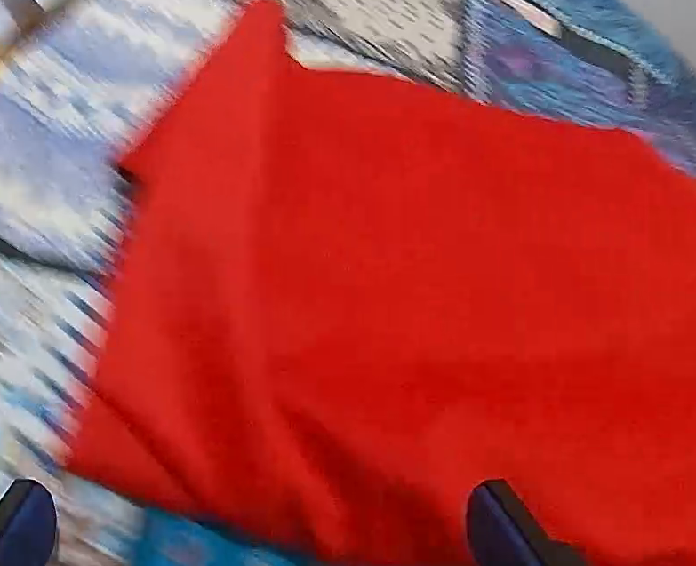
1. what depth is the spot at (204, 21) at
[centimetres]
29.4 cm
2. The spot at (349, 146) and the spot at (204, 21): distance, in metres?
0.149 m
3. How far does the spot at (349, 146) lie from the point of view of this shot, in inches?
8.8 in
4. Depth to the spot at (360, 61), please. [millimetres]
330 mm
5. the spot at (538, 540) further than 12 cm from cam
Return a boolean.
false
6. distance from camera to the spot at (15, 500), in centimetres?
8.4 cm
